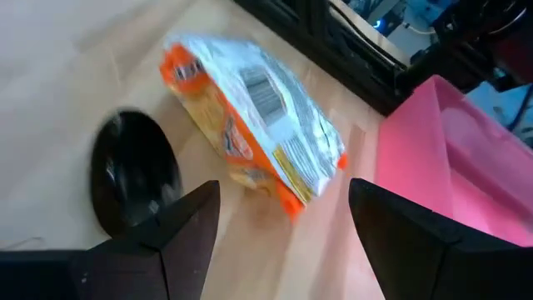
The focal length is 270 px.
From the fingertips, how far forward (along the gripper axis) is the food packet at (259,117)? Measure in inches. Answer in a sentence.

Ignoring sideways offset, the food packet at (259,117) is ahead of the fingertips along the approach axis by 1.1 in.

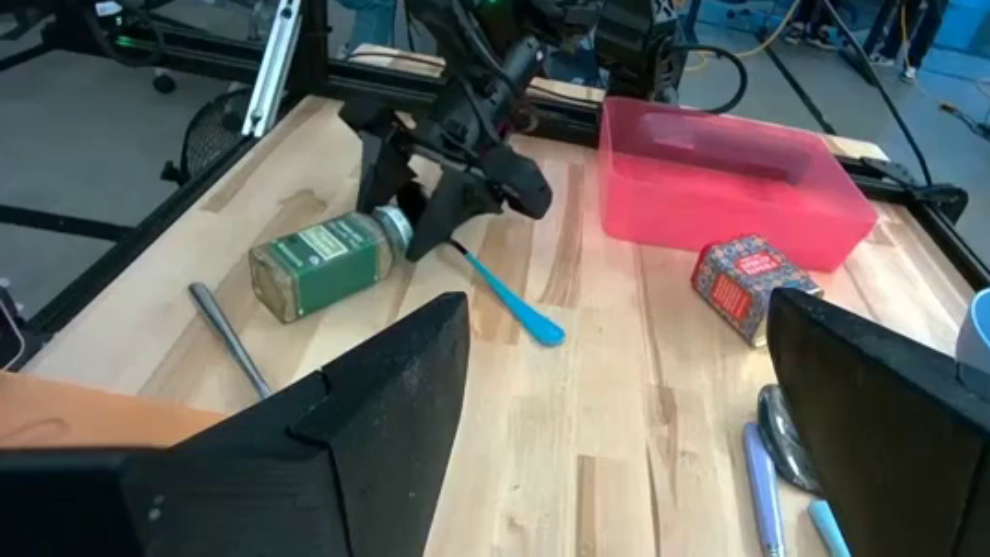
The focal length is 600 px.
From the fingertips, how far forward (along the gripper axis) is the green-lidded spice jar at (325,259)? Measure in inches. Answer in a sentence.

Ignoring sideways offset, the green-lidded spice jar at (325,259) is ahead of the fingertips along the approach axis by 10.2 in.

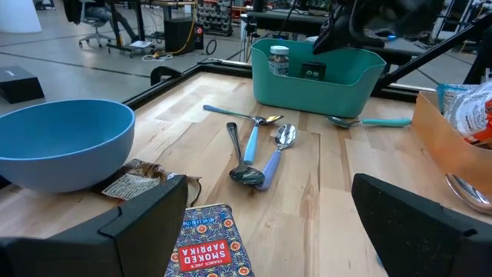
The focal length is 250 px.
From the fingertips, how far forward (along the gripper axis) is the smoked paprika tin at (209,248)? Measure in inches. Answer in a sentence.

Ignoring sideways offset, the smoked paprika tin at (209,248) is ahead of the fingertips along the approach axis by 2.2 in.

